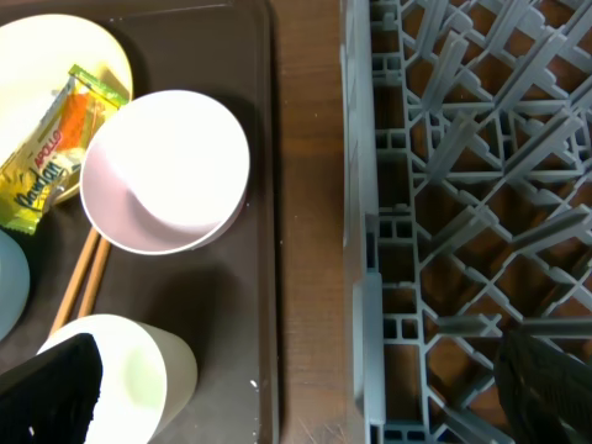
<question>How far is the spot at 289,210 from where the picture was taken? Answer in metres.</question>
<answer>~0.301 metres</answer>
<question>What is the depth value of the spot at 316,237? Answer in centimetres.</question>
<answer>~29.4 centimetres</answer>
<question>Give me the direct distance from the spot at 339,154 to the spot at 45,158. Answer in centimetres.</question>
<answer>~22.1 centimetres</answer>
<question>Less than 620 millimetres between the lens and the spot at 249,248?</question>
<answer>Yes</answer>
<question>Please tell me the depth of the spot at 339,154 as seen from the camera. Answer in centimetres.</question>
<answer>~30.9 centimetres</answer>
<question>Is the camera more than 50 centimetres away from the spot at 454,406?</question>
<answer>No</answer>
